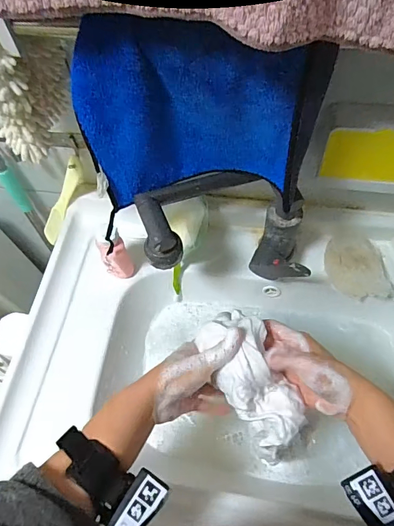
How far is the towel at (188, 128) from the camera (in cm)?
37.5
